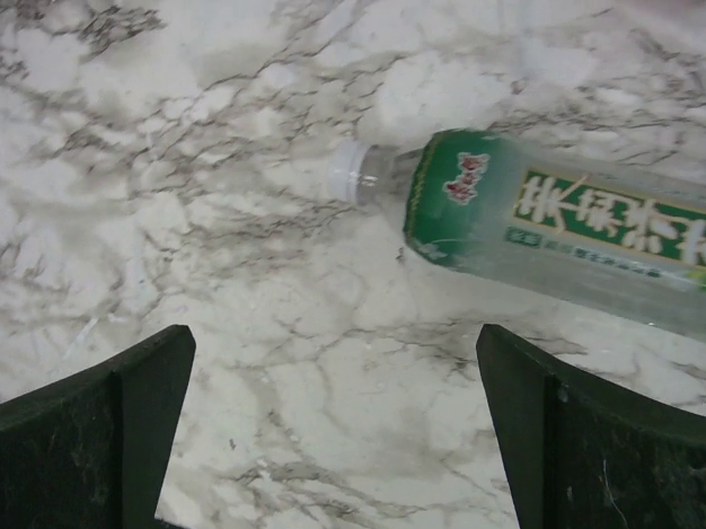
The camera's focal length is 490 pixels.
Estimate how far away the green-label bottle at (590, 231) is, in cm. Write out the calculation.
True size ≈ 5.5 cm
Edge pixels: (574, 303), (605, 169)
Size in the image = √((605 − 574)² + (303 − 169)²) = 138 px
Distance = focal length × true size / size in the image = 490 × 5.5 / 138 = 19.5 cm
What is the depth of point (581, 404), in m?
0.084
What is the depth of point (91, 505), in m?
0.092
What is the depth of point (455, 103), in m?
0.249
